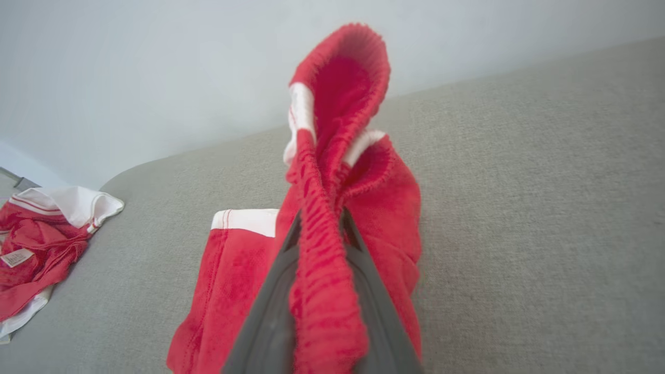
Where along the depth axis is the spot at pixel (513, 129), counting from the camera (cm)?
20.6 cm
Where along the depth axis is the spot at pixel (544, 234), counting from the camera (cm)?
15.4 cm
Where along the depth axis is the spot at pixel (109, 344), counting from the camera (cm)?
19.8 cm
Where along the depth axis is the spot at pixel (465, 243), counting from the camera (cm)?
16.4 cm
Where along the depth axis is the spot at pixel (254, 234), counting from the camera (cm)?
21.7 cm
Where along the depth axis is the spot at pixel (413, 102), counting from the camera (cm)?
26.6 cm
